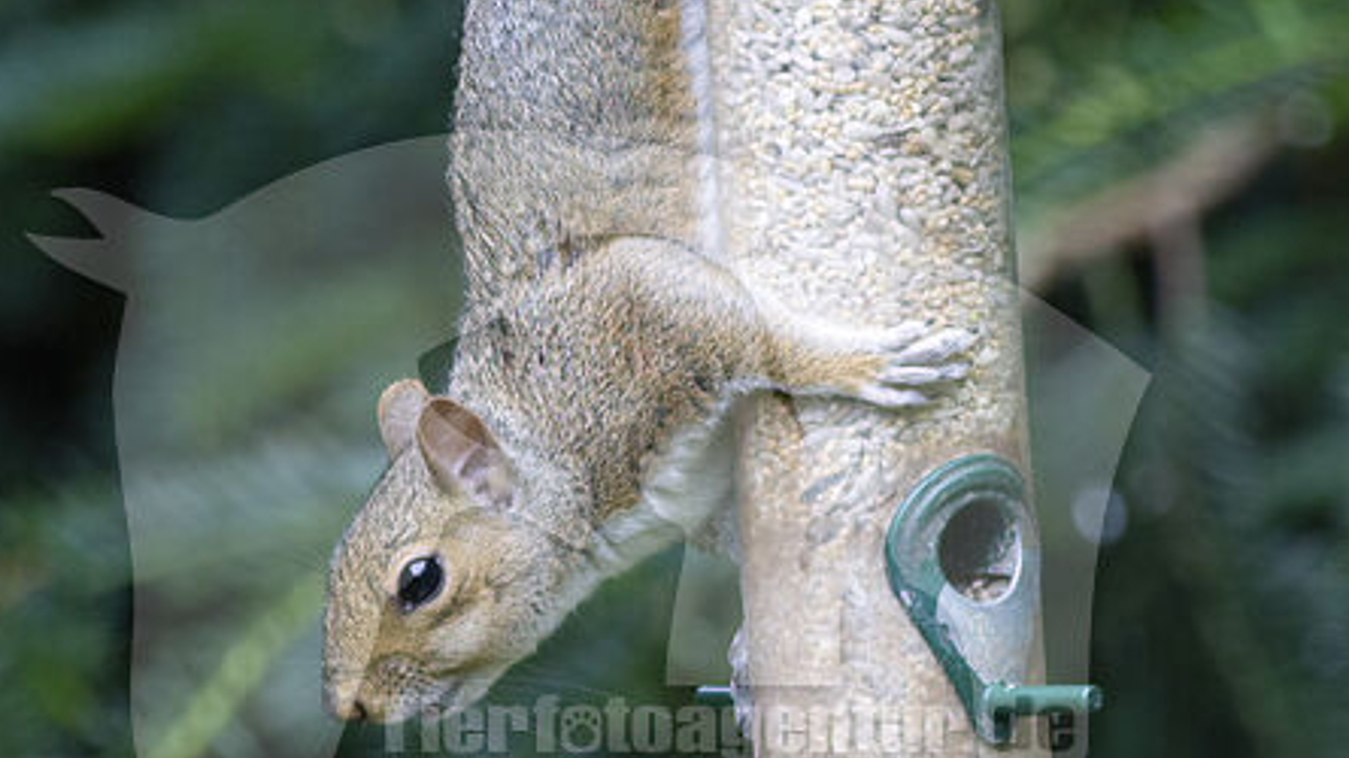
Q1. Need depth of the green plastic fitting at (977, 589) from the camera. Measure in millimeters.
A1. about 711 mm

Q2. Estimate the distance from the camera to the surface at (625, 228). Measure in millimeters.
A2. about 709 mm

Q3. Depth to the surface at (886, 137), please. Measure in millimeters.
A3. about 695 mm

